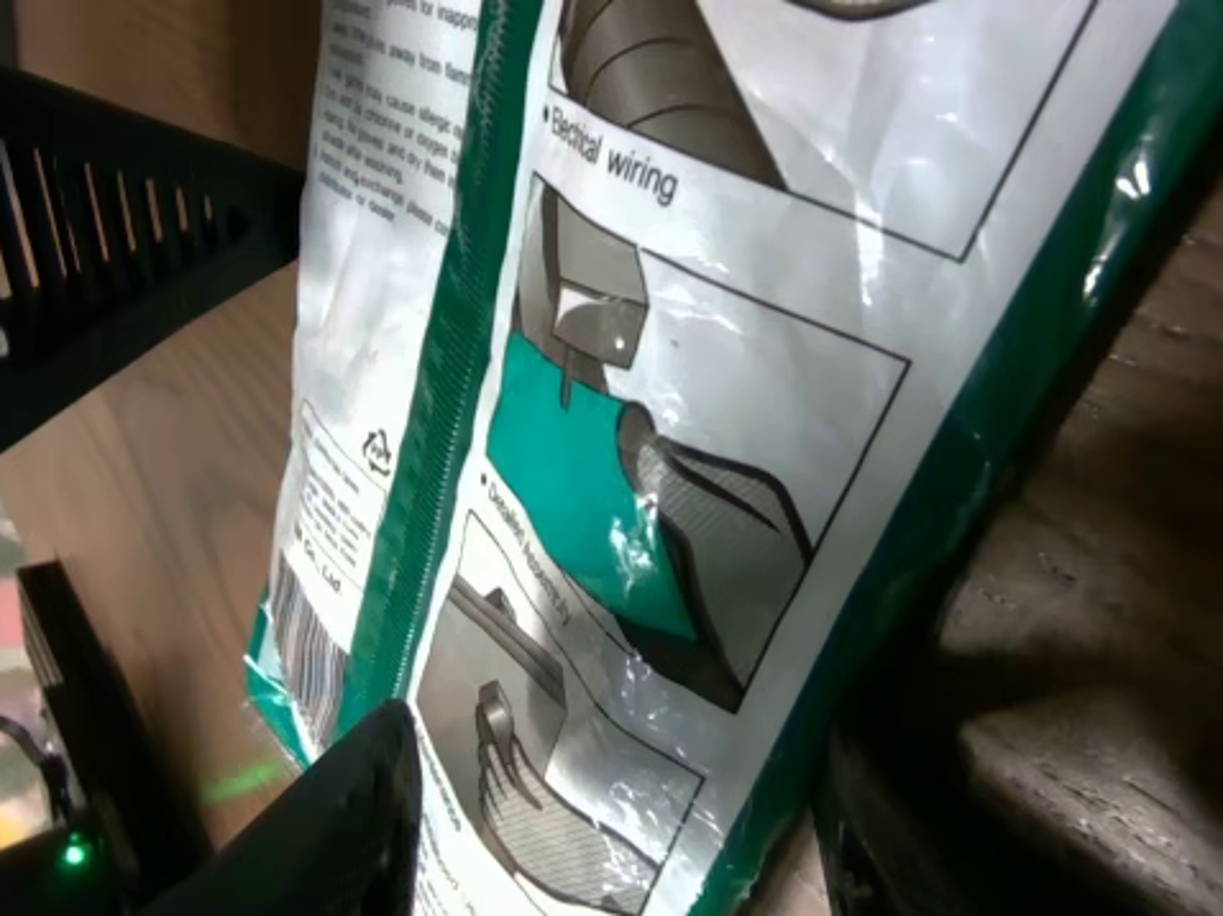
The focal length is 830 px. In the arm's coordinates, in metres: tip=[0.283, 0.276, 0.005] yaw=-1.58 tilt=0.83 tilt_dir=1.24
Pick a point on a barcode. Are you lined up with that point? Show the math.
Barcode: at (313, 656)
Spot straight below the gripper: (597, 762)
Error right in the image ~ -0.082 m
Error up in the image ~ -0.015 m, ignoring height (the point only appears above the landing spot because of the viewpoint)
Image right, in the arm's axes = (cos(yaw), sin(yaw)) = (cos(-1.58), sin(-1.58)) = (-0.009, -1.000)
Image up, in the arm's axes = (-sin(yaw), cos(yaw)) = (1.000, -0.009)
Move = error right * image right + error up * image up = -0.082 * (-0.009, -1.000) + (-0.015) * (1.000, -0.009) = (-0.014, 0.082) m
Target = tip + move = (0.283, 0.276) + (-0.014, 0.082) = (0.269, 0.358) m
Length of the move = sqrt((-0.014)**2 + 0.082**2) = 0.083 m
Lined up (within 0.02 m)? 0.083 >= 0.02, so no
